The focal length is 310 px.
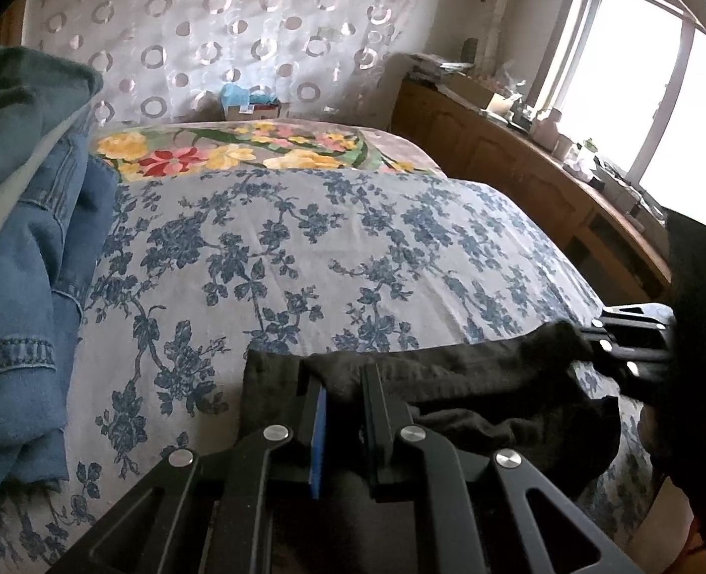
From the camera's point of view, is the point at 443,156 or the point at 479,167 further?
the point at 443,156

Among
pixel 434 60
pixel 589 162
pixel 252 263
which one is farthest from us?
pixel 434 60

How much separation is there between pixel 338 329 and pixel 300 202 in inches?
5.47

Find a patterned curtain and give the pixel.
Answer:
(227, 36)

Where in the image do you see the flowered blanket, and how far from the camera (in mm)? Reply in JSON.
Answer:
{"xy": [251, 148], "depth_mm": 901}

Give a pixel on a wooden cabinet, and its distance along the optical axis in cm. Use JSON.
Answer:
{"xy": [505, 162], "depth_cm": 130.8}

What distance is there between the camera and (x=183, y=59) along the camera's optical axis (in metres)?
1.158

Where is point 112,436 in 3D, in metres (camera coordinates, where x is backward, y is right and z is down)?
(-0.106, -0.118, 0.072)

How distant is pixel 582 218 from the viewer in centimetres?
102.0

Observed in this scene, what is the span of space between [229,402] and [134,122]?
191.7 centimetres

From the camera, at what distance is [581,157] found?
1.133 metres

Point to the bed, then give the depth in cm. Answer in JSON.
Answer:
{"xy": [353, 263], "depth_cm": 23.6}

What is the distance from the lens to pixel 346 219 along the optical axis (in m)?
0.274

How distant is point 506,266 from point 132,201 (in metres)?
0.371

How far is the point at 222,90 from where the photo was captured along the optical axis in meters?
1.397

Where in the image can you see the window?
(654, 86)

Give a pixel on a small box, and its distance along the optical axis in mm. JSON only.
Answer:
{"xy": [255, 110], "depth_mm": 1405}

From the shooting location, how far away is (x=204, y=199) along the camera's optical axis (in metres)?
0.248

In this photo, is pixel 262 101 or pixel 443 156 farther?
pixel 443 156

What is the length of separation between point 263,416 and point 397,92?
85.30 inches

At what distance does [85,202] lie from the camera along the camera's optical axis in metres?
0.154

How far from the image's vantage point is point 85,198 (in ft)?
0.509

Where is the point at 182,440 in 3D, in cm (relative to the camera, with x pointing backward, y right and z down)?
(-11.9, -8.1, 7.2)
